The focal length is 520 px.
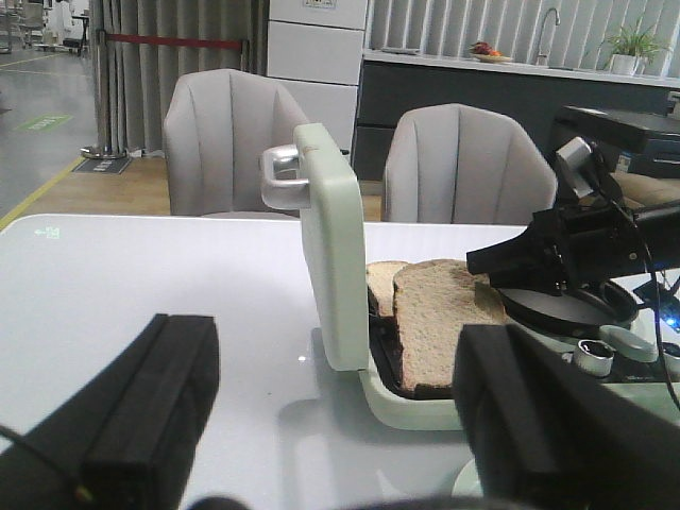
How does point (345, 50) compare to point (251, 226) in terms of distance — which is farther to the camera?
point (345, 50)

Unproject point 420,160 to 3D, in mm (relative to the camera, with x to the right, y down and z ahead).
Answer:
(217, -193, 1426)

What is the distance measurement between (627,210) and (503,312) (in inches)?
6.09

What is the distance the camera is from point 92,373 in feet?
1.684

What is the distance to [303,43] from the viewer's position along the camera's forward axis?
10.117ft

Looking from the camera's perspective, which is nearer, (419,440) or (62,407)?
(62,407)

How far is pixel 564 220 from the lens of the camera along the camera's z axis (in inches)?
17.42

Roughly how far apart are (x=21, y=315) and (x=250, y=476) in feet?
1.149

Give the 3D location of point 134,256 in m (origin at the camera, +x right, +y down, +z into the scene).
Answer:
(-0.296, 0.036, 0.752)

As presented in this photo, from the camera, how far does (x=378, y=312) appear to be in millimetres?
535

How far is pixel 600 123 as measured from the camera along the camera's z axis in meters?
2.133

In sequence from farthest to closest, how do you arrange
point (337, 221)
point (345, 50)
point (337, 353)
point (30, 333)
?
point (345, 50) > point (30, 333) > point (337, 353) > point (337, 221)

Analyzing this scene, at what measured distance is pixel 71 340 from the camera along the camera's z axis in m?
0.557

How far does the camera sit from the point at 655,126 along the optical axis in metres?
1.987

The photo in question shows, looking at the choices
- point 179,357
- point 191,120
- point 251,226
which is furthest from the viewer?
point 191,120

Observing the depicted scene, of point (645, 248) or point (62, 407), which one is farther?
point (645, 248)

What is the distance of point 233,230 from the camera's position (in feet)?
2.879

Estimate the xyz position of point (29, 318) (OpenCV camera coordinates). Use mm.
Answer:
(-348, 97, 587)

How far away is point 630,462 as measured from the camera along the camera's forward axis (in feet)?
0.225

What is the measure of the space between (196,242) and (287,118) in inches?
38.22

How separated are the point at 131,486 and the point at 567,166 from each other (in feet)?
1.524

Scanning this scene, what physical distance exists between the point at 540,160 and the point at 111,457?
1.450 meters

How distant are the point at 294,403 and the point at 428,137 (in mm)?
1065
